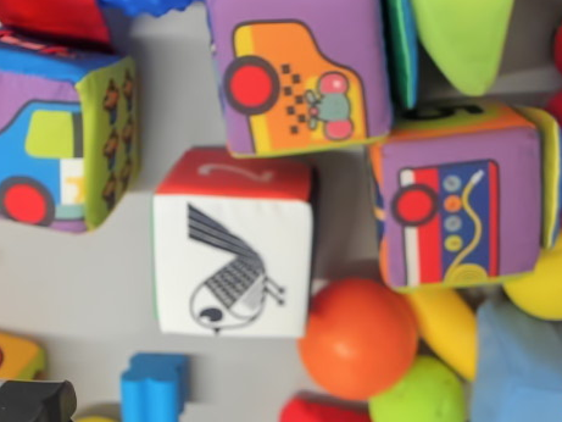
Who's farther from the camera here, the lime green ball at [418, 405] or the pale blue soft wedge at [534, 383]? Tell me briefly.

Probably the lime green ball.

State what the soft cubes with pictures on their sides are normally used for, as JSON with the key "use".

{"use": "children's play and learning, such as stacking and looking at the pictures"}

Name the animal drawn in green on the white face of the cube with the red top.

The drawing is black, not green; it's a bird.

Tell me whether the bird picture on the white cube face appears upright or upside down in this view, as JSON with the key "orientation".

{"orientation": "upside down"}

the depth at the grey bin floor at [65, 286] in centimeters? Answer in a sentence.

It's about 41.0cm away.

In this picture, how far from the camera is the bird at [233, 249] in centimeters? Tell me briefly.

Maybe 31.0cm.

